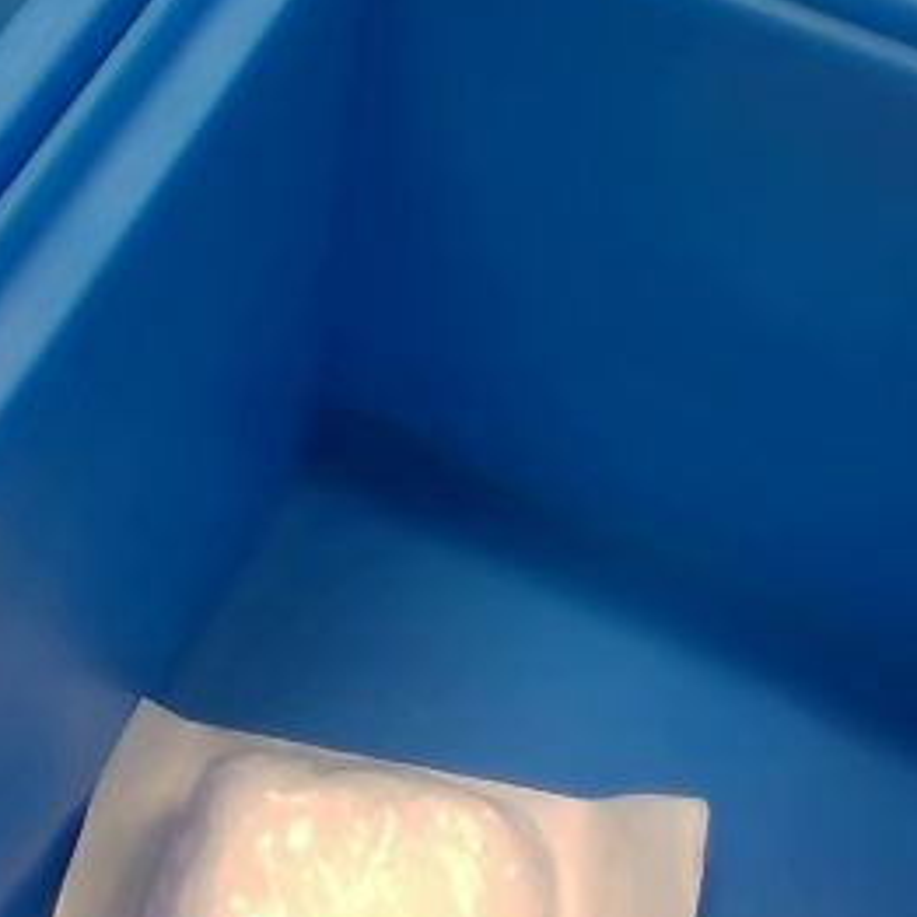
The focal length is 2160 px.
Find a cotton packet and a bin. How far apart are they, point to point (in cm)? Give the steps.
Cotton packet: pixel (257, 883), depth ~ 26.6 cm
Bin: pixel (589, 327), depth ~ 30.0 cm
Gap across the image ~ 7.9 cm
Depth gap = 30.0 - 26.6 = 3.4 cm
Distance = sqrt(gap across the image**2 + depth gap**2) = sqrt(7.9**2 + 3.4**2) = 8.6 cm
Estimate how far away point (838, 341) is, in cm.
27.9
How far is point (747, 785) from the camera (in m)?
0.31
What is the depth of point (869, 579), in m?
0.31
